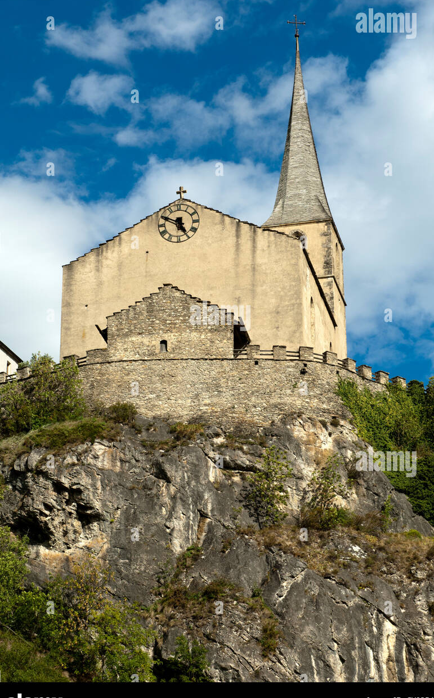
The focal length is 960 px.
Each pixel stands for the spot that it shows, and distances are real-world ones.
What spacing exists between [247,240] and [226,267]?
2.05m

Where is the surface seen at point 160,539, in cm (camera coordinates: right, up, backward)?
(-242, -810, -4091)

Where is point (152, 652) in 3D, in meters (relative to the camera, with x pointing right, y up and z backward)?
(-2.48, -11.75, -37.25)

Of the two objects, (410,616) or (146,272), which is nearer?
(410,616)

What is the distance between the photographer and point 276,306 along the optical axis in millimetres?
52661

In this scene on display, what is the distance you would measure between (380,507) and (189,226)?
20.1 meters

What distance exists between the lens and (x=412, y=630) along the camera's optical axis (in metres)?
38.9

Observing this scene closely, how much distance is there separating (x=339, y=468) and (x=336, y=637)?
9.83 metres

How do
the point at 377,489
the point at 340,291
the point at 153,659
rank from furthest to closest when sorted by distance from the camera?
the point at 340,291 > the point at 377,489 > the point at 153,659

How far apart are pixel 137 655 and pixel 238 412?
14251 mm

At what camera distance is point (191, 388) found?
47.5m

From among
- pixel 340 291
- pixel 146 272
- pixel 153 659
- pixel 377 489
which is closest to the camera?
pixel 153 659

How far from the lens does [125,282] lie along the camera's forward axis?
55.5 m

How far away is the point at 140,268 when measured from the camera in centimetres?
5536

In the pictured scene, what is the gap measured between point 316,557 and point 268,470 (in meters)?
4.70

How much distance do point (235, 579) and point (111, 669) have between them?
20.5 feet

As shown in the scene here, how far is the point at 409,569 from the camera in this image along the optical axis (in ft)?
134

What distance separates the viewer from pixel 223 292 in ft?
176

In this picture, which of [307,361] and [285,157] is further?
[285,157]

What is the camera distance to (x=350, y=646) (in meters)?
37.7

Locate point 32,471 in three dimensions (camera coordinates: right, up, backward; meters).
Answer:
(-8.15, -5.43, -42.47)

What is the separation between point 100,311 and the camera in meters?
55.3
